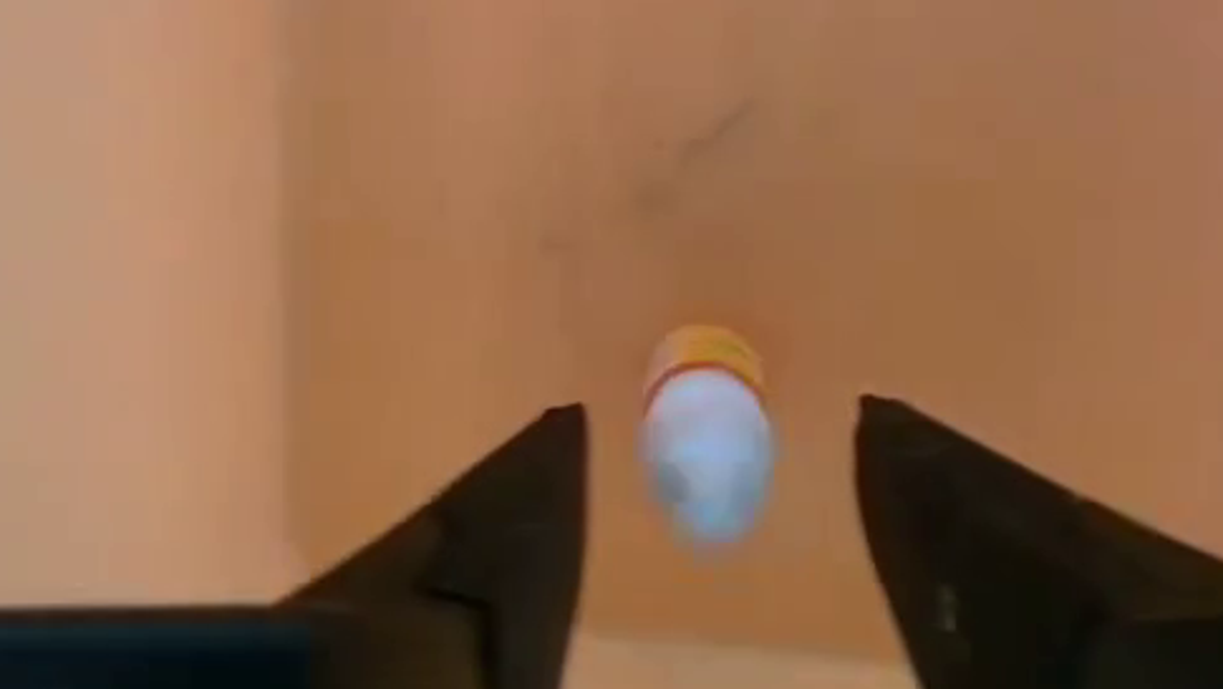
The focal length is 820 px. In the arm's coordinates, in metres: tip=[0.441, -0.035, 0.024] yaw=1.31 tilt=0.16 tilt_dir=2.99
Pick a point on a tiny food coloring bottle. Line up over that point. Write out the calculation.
Tiny food coloring bottle: pixel (704, 453)
Where the gripper would land: (715, 420)
Offset right in the picture ≈ -0.001 m
Offset up in the picture ≈ 0.001 m
Picture right, in the arm's axes = (cos(yaw), sin(yaw)) = (cos(1.31), sin(1.31)) = (0.258, 0.966)
Picture up, in the arm's axes = (-sin(yaw), cos(yaw)) = (-0.966, 0.258)
Move = offset right × picture right + offset up × picture up = -0.001 × (0.258, 0.966) + 0.001 × (-0.966, 0.258) = (-0.001, -0.001) m
Target = tip + move = (0.441, -0.035) + (-0.001, -0.001) = (0.440, -0.036) m
Length of the move = √((-0.001)² + (-0.001)²) = 0.001 m
Lined up to begin with (within 0.02 m)? 0.001 < 0.02, so yes
